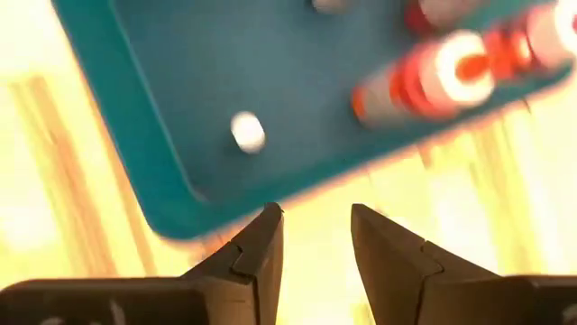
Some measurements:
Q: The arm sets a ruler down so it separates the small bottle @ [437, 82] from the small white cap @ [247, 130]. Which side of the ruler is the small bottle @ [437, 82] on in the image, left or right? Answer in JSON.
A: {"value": "right"}
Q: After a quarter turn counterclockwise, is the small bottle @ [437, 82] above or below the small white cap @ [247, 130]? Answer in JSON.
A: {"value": "above"}
